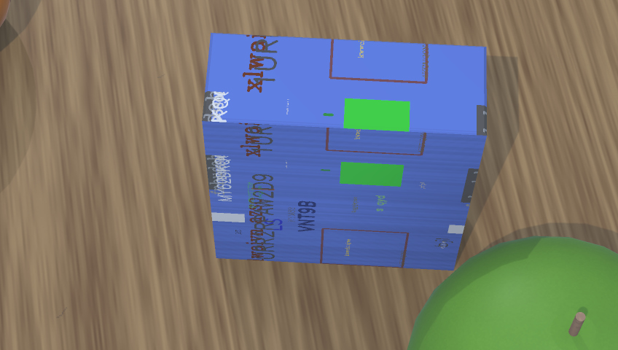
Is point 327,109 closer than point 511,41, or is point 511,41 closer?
point 327,109

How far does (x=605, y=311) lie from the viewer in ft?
1.226

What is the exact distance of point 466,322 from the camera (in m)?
0.379

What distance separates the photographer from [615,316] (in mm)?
373

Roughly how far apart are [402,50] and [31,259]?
0.477 feet

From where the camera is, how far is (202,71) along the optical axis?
49.4 centimetres

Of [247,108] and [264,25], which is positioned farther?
[264,25]

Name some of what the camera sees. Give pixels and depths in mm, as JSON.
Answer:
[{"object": "box", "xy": [342, 149], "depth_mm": 393}]

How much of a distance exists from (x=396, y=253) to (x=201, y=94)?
9.1 cm

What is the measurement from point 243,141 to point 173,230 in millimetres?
83

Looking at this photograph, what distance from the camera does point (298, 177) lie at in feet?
1.341

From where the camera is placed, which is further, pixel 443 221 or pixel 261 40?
pixel 443 221

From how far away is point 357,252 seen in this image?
0.451 metres

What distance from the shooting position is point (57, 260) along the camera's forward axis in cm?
46.0

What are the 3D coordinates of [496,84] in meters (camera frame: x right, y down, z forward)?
(0.064, -0.031, 0.493)

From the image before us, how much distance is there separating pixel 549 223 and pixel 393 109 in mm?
106

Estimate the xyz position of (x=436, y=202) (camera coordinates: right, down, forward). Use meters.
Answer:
(0.037, 0.008, 0.418)

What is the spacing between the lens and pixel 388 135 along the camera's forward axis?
15.17 inches
